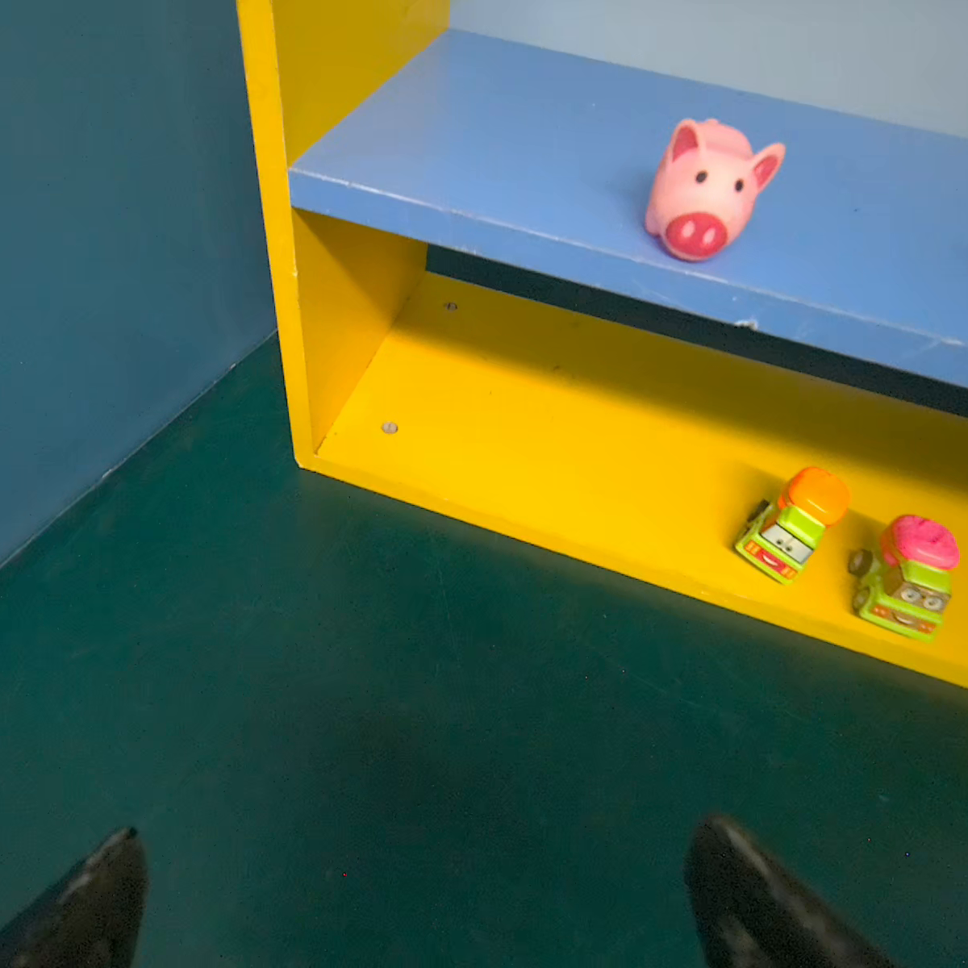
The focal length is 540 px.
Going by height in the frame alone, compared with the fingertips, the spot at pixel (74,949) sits lower.
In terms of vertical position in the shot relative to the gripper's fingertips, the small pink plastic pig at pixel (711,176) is further up.
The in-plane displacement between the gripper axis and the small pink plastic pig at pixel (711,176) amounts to 9.2 centimeters right and 10.4 centimeters up.
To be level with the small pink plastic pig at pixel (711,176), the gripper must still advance 12.6 centimeters.
